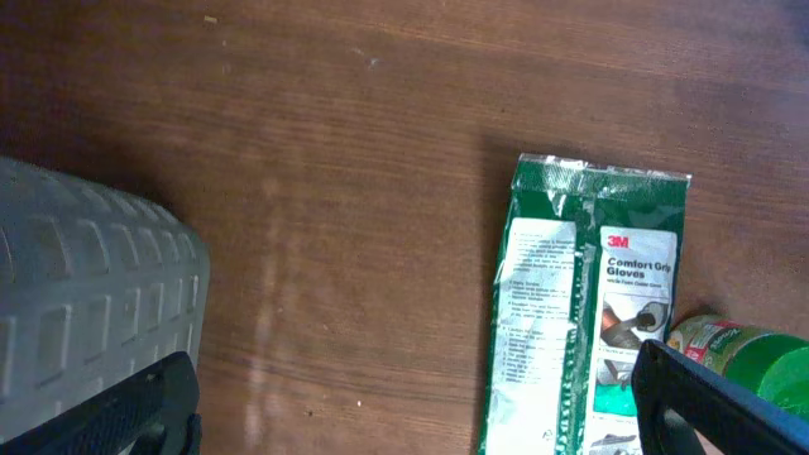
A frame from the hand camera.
Which side should I shove the green-lidded jar from, left or right, so it slides out of the frame across the closer side edge?
Answer: left
If you scatter-plot the objects' pixel coordinates on matplotlib's default y-up axes without inverting them, which of the green-lidded jar or the packet @ [588, 258] is plotted lower?
Answer: the packet
Sliding the camera sideways to get the green-lidded jar out of the shot quickest, which way should it move, left or right?
Answer: left
